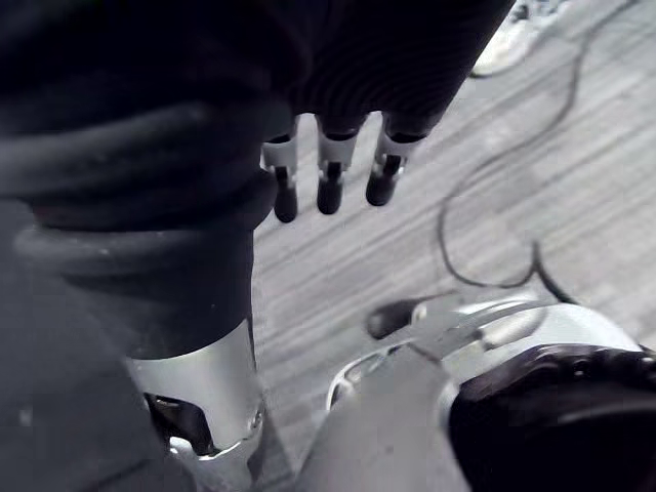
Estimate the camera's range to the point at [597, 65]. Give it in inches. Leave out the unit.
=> 21.3
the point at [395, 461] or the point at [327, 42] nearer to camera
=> point at [327, 42]
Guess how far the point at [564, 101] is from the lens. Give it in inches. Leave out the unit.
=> 21.9
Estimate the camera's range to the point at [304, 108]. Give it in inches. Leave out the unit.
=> 3.5
